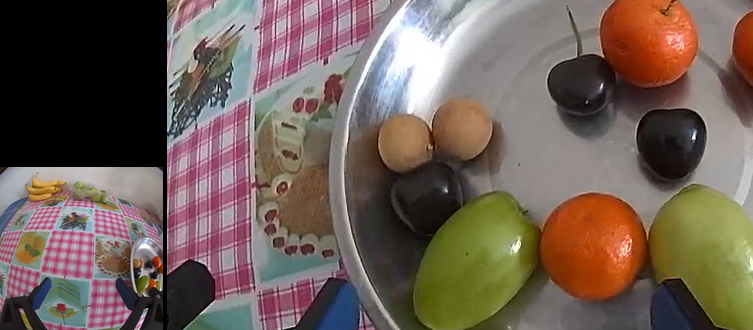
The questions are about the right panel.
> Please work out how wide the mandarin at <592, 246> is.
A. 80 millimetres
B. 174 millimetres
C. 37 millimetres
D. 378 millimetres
C
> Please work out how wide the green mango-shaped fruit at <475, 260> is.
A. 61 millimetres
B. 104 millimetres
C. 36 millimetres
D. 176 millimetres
C
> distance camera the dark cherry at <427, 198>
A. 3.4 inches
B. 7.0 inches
B
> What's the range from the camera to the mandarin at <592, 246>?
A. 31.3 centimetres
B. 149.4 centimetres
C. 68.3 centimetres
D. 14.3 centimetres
D
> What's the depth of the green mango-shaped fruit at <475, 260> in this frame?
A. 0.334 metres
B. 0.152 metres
B
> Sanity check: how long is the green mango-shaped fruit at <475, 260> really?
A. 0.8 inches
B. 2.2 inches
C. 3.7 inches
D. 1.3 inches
B
